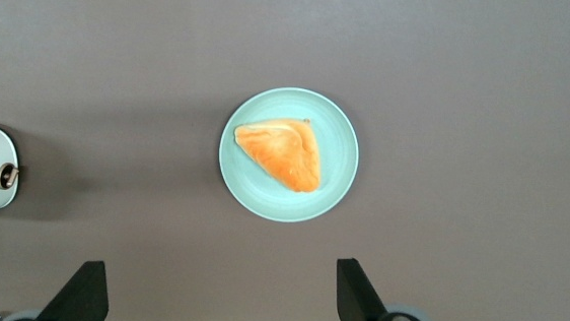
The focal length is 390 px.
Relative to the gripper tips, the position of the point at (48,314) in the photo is lower.
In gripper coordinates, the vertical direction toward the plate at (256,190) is down.
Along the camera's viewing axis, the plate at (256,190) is 23.1 inches out.
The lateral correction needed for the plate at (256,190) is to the right.
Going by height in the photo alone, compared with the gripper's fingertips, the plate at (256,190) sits higher.
